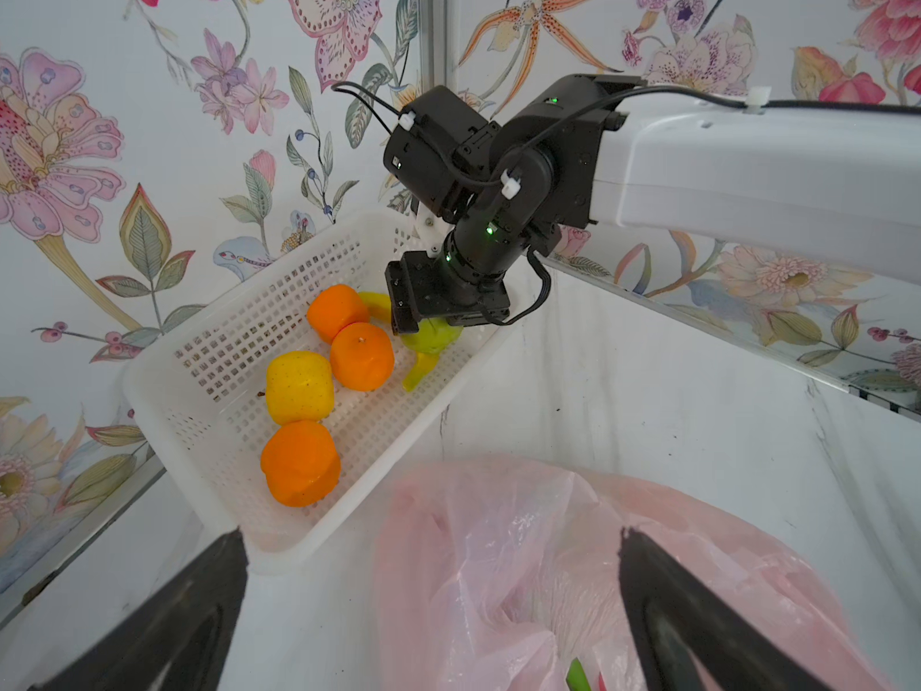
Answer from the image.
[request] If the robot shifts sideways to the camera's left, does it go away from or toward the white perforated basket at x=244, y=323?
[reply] Toward
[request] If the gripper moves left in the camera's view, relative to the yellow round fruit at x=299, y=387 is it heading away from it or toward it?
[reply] Toward it
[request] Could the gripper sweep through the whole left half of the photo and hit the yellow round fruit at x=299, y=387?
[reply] Yes
